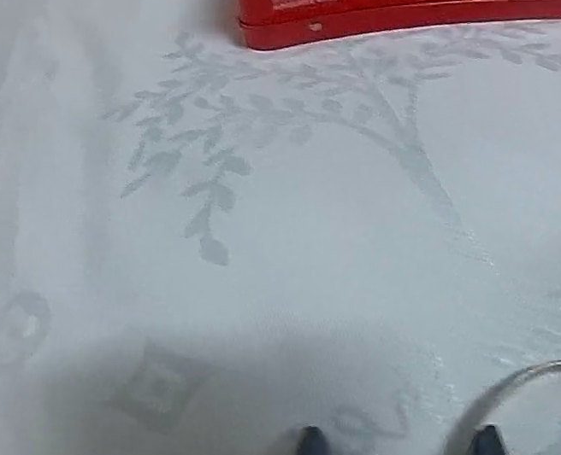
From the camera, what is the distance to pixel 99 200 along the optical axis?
194 mm

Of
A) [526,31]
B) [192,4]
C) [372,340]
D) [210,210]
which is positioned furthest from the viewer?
[192,4]

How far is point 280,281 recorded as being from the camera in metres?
0.150

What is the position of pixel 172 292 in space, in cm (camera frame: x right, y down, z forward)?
(-3.3, 1.9, 15.7)

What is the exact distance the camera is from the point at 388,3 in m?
0.217

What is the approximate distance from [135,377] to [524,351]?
10.6cm

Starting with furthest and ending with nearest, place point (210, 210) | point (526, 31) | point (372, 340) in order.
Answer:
point (526, 31)
point (210, 210)
point (372, 340)

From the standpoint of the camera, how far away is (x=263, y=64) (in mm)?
225

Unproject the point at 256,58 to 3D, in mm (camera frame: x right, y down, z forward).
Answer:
(-13, -76, 230)

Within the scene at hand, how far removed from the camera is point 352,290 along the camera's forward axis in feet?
0.467

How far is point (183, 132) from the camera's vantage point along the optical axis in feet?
0.676

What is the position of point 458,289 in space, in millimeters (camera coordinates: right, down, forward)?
(48, 16, 135)

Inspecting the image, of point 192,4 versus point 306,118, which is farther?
point 192,4

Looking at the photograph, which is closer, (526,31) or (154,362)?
(154,362)

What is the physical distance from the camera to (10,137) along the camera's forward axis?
0.819 feet

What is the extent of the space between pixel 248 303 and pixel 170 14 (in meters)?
0.211

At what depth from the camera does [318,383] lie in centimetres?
12.7

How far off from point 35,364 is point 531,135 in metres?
0.183

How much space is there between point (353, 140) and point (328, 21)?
0.077 m

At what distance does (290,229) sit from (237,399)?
5.5 centimetres

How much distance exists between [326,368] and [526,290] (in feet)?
0.190

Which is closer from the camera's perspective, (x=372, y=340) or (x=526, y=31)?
(x=372, y=340)

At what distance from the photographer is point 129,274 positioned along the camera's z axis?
0.546 ft
